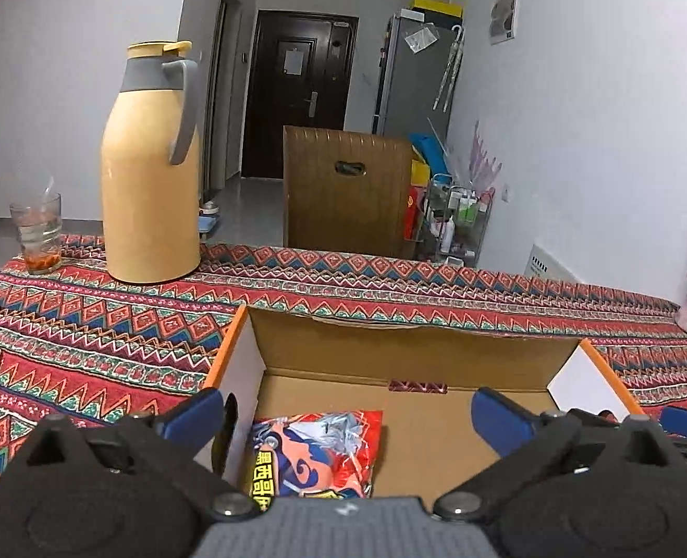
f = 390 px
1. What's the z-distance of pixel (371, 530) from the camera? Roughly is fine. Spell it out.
Five centimetres.
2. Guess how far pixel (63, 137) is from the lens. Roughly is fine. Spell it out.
Two hundred twenty-four centimetres.
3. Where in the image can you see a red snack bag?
(316, 455)
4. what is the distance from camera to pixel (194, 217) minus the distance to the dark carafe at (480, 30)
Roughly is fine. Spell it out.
Can't see any dark carafe.
